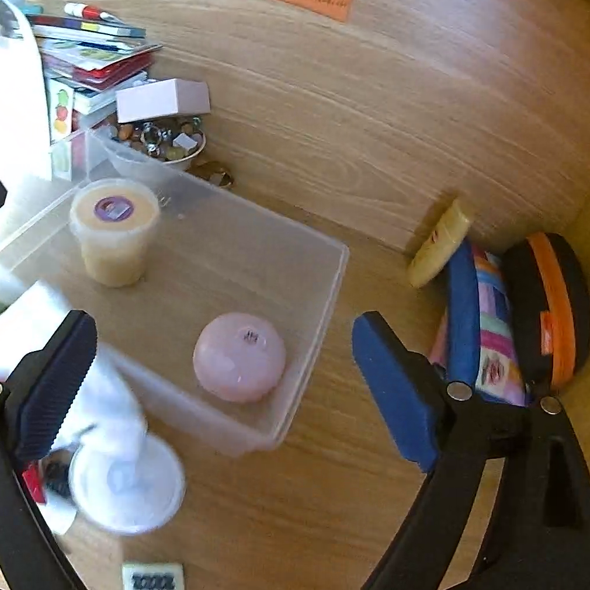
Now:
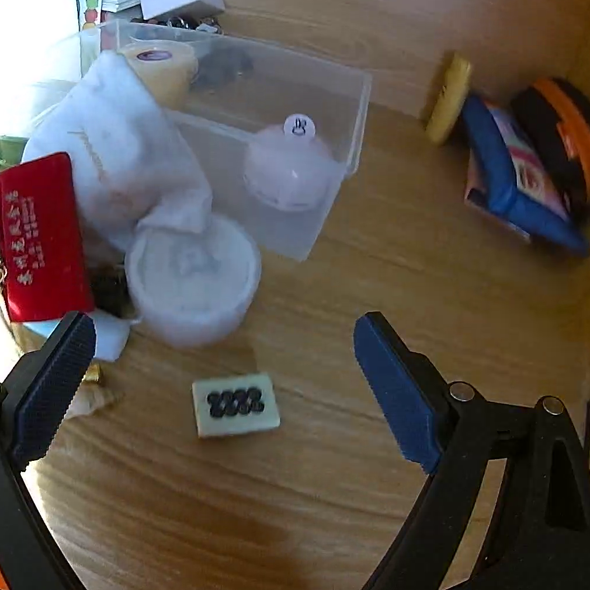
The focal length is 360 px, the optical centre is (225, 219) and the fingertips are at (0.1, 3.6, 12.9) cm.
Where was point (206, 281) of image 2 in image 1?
[137, 498]
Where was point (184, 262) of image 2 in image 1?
[119, 481]
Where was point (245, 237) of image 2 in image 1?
[175, 460]
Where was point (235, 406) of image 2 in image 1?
[154, 584]
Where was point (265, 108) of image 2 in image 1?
[232, 257]
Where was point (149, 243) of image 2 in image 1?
[89, 460]
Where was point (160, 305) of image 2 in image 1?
[98, 515]
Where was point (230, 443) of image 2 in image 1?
out of view
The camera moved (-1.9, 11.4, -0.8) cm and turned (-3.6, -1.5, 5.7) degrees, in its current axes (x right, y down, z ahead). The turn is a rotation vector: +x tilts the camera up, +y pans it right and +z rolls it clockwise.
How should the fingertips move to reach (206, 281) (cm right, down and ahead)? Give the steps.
Match in image 1: (137, 498)
Lens distortion: too large to triangulate
Depth: about 16.0 cm
Right of the camera = (x - centre x) * depth / focal length = (206 - 225) * 16.0 / 360 = -0.8 cm
Down from the camera = (y - centre y) * depth / focal length = (281 - 219) * 16.0 / 360 = 2.8 cm
From the fingertips = (right, down, depth) - fingertips = (-0.8, 2.8, 16.0) - (0.1, 3.6, 12.9) = (-0.9, -0.8, 3.1) cm
Between the fingers? no
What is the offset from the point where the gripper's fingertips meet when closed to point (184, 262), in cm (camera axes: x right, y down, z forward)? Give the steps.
Match in image 1: (119, 481)
Lens distortion: too large to triangulate
Depth: about 16.4 cm
Right of the camera = (x - centre x) * depth / focal length = (184 - 225) * 16.4 / 360 = -1.9 cm
Down from the camera = (y - centre y) * depth / focal length = (262 - 219) * 16.4 / 360 = 2.0 cm
From the fingertips = (right, down, depth) - fingertips = (-1.9, 2.0, 16.4) - (0.1, 3.6, 12.9) = (-2.0, -1.6, 3.5) cm
Between the fingers? no
